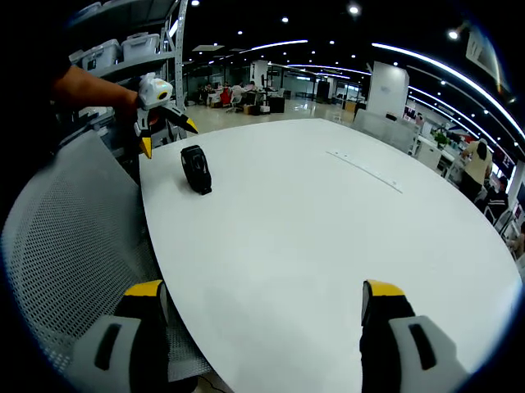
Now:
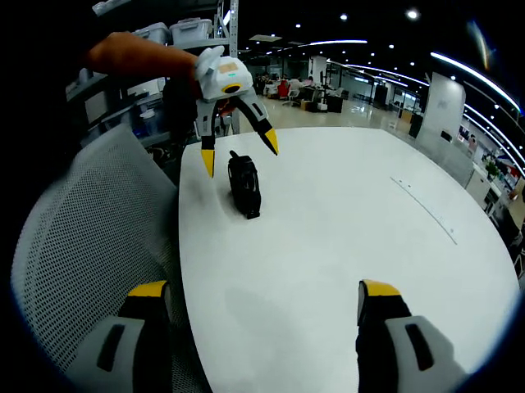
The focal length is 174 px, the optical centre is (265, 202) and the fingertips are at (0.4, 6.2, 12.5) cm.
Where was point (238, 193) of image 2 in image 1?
[191, 176]
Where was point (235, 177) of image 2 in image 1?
[187, 163]
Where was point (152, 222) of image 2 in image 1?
[122, 214]
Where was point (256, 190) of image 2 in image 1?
[206, 170]
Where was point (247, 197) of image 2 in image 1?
[199, 178]
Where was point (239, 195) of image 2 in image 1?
[192, 177]
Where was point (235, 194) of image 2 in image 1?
[189, 177]
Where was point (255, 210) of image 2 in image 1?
[208, 187]
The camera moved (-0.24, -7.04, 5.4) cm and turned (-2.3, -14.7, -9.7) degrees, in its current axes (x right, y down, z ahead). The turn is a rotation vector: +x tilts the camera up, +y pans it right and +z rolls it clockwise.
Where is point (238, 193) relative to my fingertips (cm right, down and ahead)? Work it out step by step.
In image 1: (191, 176)
Lens distortion: too large to triangulate
Estimated depth ≈ 29.9 cm
Right of the camera ≈ -4.8 cm
Down from the camera ≈ -1.6 cm
From the fingertips = (right, down, depth) − fingertips = (-4.8, -1.6, 29.9) − (0.4, 6.2, 12.5) = (-5.2, -7.8, 17.4) cm
If I closed now, would that point be between the fingertips? no
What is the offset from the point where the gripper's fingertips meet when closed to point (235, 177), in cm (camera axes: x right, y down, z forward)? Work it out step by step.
In image 1: (187, 163)
Lens distortion: too large to triangulate
Estimated depth ≈ 28.9 cm
Right of the camera ≈ -5.2 cm
Down from the camera ≈ -4.3 cm
From the fingertips = (right, down, depth) − fingertips = (-5.2, -4.3, 28.9) − (0.4, 6.2, 12.5) = (-5.6, -10.5, 16.4) cm
If I closed now, would that point be between the fingertips? no
